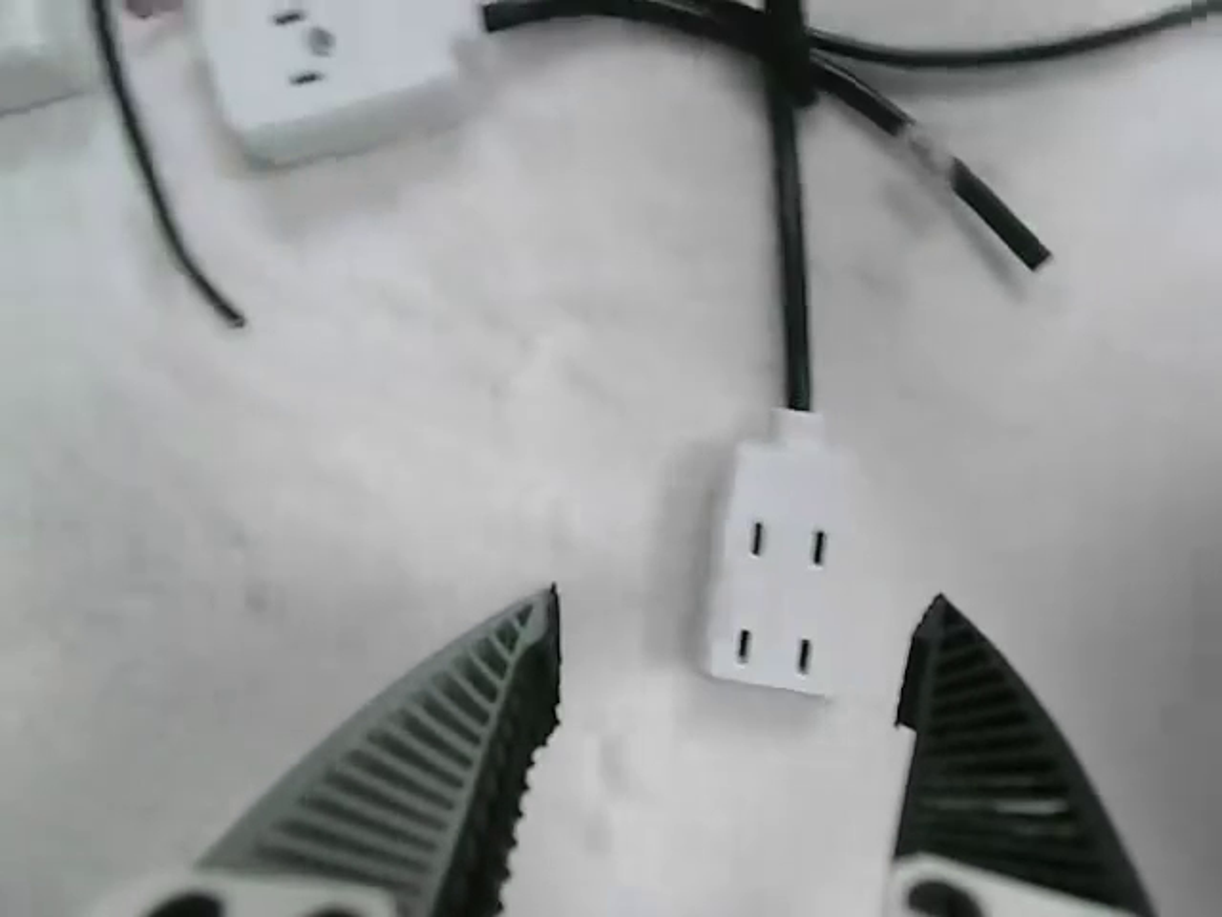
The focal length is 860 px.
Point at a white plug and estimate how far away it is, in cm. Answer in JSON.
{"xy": [770, 625], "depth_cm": 18.8}
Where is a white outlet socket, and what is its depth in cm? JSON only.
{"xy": [48, 62], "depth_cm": 18.6}
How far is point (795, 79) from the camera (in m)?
0.18
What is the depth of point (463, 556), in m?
0.20
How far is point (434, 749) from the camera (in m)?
0.09
